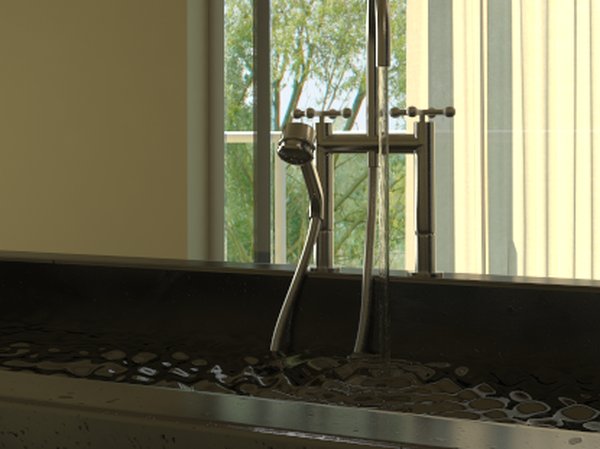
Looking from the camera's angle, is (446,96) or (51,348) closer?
(51,348)

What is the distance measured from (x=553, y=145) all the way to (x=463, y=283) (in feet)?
7.26

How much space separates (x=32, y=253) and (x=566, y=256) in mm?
2172

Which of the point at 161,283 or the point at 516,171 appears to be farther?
the point at 516,171

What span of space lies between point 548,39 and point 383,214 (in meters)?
2.41

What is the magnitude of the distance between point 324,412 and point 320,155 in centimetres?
104

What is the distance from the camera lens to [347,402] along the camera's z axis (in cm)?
158

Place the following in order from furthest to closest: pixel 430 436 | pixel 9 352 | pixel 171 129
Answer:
1. pixel 171 129
2. pixel 9 352
3. pixel 430 436

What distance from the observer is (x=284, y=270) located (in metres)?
1.97

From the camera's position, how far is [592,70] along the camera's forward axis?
391cm

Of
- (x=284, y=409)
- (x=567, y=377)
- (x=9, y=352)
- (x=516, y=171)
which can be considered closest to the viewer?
(x=284, y=409)

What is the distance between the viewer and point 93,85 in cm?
473

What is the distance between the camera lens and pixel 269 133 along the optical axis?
4620 millimetres

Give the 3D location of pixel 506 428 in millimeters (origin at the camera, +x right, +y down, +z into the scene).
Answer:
(141, 138, 909)

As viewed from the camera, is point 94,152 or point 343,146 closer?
point 343,146

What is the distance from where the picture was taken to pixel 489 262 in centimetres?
410

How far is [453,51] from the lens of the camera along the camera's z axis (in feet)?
13.4

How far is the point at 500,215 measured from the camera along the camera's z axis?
4.07 m

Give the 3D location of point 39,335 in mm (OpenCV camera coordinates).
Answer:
(-418, 178, 2060)

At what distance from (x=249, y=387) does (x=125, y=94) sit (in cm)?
316

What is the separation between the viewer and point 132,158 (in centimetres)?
467

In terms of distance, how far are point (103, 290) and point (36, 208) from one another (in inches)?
112

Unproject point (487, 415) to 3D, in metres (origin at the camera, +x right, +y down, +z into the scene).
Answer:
(0.21, 0.21, 1.50)
